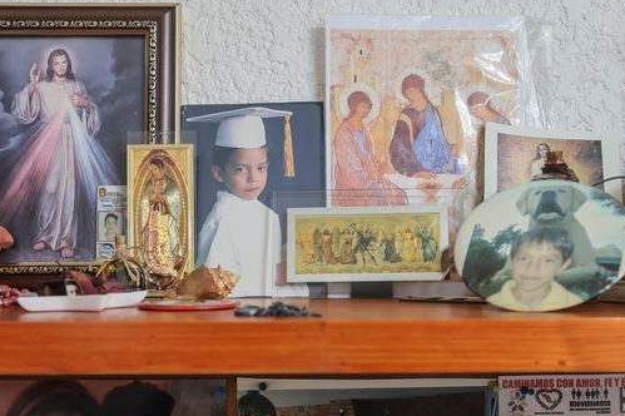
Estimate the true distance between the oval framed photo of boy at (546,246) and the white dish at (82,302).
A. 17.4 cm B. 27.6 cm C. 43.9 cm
C. 43.9 cm
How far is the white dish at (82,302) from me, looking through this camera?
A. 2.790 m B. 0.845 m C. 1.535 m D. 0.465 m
B. 0.845 m
